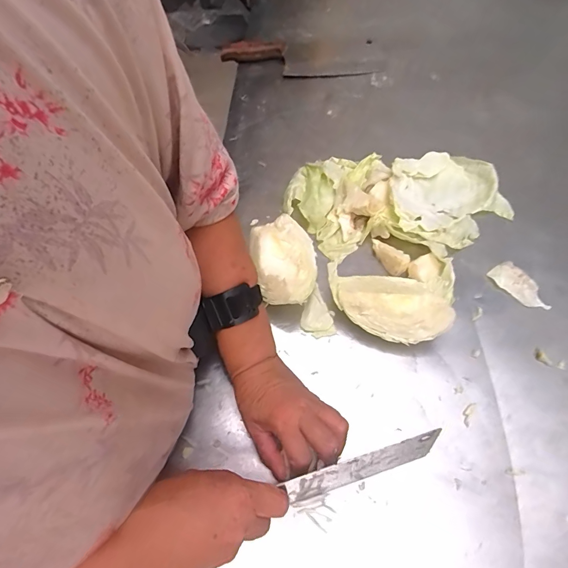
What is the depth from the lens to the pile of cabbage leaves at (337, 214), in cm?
52.5
